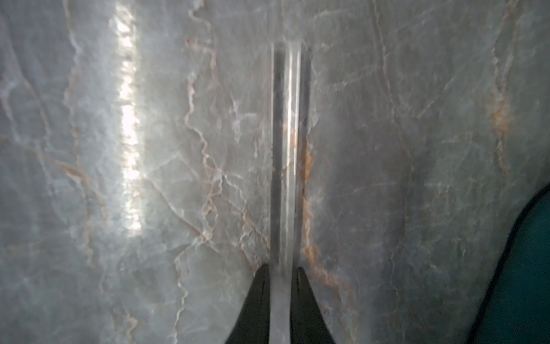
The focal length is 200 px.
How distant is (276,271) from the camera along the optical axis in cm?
9.8

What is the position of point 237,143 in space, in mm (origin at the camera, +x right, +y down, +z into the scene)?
(-15, -11, 80)

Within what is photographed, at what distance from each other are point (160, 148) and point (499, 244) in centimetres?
18.5

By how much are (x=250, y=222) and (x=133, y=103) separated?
0.062 meters

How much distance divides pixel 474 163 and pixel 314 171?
8.4 cm

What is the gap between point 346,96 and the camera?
81mm

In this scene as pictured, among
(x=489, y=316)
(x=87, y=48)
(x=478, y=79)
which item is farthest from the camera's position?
(x=489, y=316)

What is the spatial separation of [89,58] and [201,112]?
0.126ft

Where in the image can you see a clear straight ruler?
(285, 150)

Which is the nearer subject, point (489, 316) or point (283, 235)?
point (283, 235)

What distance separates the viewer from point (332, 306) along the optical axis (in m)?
0.110

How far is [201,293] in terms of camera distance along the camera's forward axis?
0.315ft

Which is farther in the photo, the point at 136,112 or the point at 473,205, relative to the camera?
the point at 473,205

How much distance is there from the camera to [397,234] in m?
0.103

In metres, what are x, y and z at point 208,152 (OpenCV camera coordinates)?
(-0.027, -0.007, 0.080)

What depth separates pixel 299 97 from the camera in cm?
7.9

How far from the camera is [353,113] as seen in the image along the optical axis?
0.084 metres

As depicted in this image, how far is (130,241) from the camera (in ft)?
0.278
